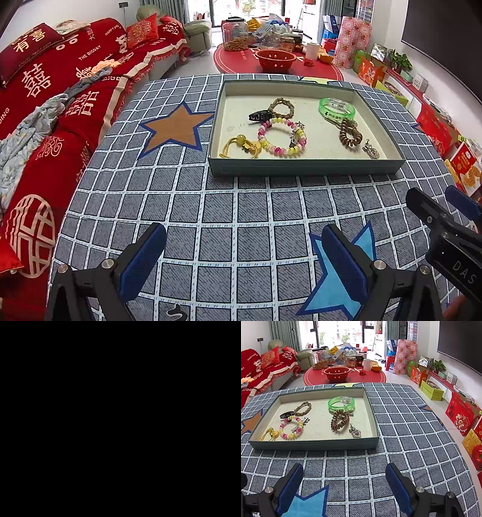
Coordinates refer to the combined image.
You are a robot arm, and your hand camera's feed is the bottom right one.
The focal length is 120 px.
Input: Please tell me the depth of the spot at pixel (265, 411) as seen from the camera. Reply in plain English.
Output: 0.326 m, roughly.
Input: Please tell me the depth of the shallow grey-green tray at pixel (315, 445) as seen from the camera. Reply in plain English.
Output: 0.210 m, roughly.
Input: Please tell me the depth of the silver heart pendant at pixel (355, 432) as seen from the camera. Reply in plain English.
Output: 0.259 m, roughly.
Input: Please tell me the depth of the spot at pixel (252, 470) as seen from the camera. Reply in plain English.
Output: 0.160 m, roughly.
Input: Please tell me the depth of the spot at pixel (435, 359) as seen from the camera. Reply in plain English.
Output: 1.876 m, roughly.
